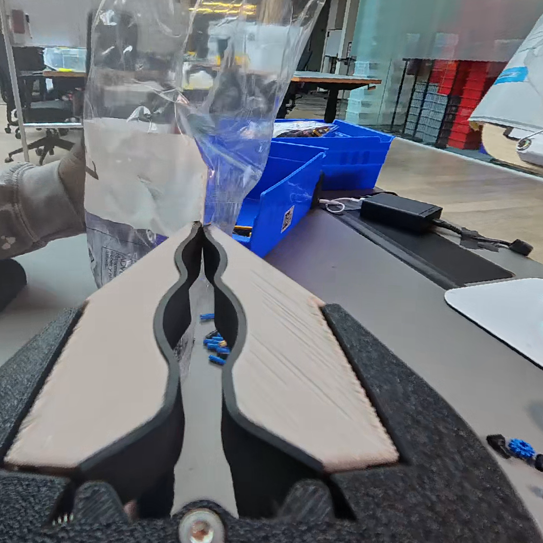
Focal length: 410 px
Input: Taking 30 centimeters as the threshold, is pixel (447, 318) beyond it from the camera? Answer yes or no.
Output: Yes.
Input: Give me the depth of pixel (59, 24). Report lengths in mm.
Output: 2055 millimeters.
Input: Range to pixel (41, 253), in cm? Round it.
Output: 48 centimeters.
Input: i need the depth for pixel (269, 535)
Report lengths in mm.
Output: 52 millimeters.
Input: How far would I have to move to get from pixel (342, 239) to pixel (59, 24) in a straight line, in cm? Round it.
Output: 231 centimeters.
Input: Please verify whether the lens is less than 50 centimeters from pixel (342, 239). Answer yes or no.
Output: No.
